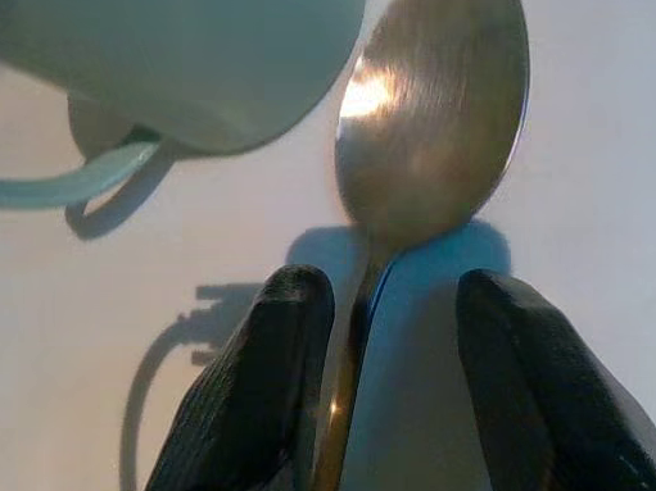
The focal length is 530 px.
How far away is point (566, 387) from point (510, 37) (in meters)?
0.077

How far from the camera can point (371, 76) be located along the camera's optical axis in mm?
123

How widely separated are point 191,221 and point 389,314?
71 mm

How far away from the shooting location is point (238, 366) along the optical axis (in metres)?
0.070

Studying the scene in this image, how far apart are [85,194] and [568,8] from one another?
0.126 metres

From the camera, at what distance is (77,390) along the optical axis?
0.564 feet

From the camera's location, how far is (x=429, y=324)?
0.111m

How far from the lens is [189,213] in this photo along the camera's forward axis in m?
0.158

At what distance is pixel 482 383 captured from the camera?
9.1cm

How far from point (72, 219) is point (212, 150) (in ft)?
0.236

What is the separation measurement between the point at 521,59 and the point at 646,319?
5.7cm

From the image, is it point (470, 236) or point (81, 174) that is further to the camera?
point (81, 174)

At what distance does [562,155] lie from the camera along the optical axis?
104 millimetres

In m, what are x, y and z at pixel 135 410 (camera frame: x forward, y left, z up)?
(0.157, 0.057, -0.049)

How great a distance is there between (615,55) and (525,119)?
2.1cm

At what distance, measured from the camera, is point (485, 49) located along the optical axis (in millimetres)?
109

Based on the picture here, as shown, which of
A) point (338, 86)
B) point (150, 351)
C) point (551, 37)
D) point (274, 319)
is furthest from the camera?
point (150, 351)

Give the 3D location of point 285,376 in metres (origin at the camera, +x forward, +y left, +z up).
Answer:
(0.068, 0.005, -0.017)

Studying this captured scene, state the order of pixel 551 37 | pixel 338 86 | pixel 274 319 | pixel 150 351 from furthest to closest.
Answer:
1. pixel 150 351
2. pixel 338 86
3. pixel 551 37
4. pixel 274 319

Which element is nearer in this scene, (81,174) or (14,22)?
(14,22)

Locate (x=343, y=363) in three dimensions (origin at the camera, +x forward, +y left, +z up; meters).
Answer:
(0.117, -0.004, -0.026)

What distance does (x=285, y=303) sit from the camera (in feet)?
0.272
